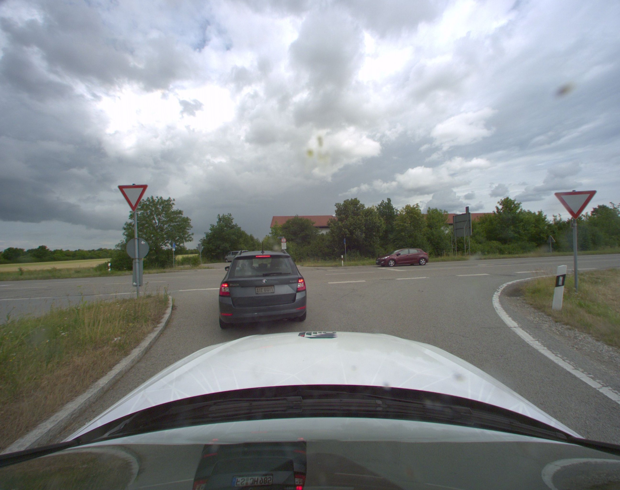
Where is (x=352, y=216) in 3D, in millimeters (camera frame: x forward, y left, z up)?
(30510, -4977, 3525)

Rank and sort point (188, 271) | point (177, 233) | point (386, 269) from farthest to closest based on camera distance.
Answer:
point (177, 233), point (188, 271), point (386, 269)

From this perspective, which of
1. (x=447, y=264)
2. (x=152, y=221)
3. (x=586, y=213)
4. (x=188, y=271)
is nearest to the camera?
(x=447, y=264)

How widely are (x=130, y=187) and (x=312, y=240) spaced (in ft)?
99.5

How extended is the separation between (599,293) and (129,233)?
32.9 metres

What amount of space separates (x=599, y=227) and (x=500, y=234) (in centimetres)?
1453

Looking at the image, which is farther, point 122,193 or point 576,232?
point 576,232

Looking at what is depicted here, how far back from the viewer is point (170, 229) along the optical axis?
27052 mm

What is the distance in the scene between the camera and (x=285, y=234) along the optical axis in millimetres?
35901

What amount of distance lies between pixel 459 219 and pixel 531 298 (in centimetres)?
2294

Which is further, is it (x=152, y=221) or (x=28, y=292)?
(x=152, y=221)

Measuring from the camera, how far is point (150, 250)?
91.4 feet

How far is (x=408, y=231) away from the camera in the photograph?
31.3 m

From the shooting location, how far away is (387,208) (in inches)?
1485

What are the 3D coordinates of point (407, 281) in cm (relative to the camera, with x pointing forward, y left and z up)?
(933, -373, -152)

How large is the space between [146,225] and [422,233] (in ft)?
113

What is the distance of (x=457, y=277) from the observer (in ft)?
32.8

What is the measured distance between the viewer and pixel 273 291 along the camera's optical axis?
3958mm

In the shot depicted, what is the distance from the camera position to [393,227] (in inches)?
1481

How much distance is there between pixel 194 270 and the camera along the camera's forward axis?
22.6m

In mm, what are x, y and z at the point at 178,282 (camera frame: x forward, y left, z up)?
(12226, 7148, -2031)

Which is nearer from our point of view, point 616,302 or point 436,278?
point 616,302

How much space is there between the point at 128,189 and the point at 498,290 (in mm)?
11190
